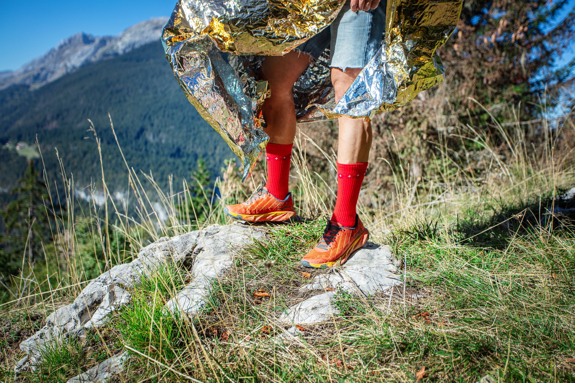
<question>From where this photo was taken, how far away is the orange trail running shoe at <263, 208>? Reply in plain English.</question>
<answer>Looking through the camera, the orange trail running shoe at <263, 208> is about 134.8 centimeters away.</answer>
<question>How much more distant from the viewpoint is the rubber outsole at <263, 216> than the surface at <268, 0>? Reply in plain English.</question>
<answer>The rubber outsole at <263, 216> sits deeper in the scene than the surface at <268, 0>, by 33.6 centimeters.</answer>
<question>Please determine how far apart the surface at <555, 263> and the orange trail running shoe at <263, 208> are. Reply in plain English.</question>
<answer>The 3D distance between the surface at <555, 263> and the orange trail running shoe at <263, 208> comes to 99.8 centimeters.</answer>
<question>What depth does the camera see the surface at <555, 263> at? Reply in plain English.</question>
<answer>In this image, the depth of the surface at <555, 263> is roughly 113.9 centimeters.</answer>
